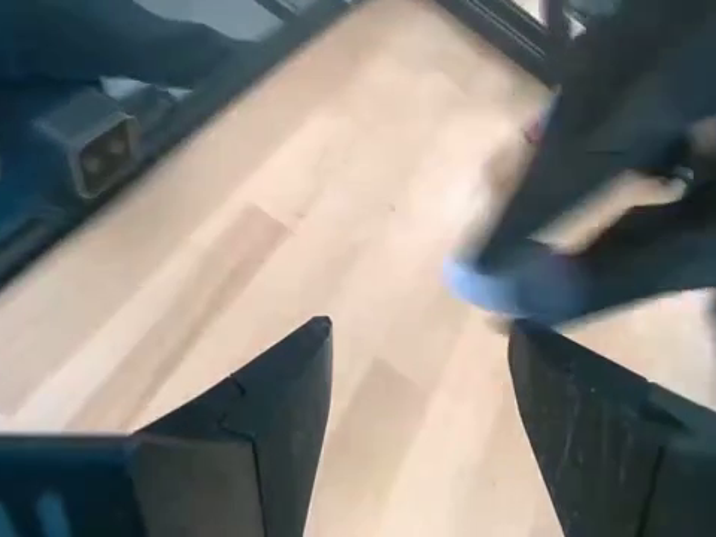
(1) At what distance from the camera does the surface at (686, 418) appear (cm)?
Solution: 6.3 centimeters
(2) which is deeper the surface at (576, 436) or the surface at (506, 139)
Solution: the surface at (506, 139)
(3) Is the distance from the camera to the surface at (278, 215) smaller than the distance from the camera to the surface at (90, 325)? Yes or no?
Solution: no
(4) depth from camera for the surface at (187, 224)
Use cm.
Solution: 30.6 centimeters
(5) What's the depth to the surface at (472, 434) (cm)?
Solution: 31.5 centimeters
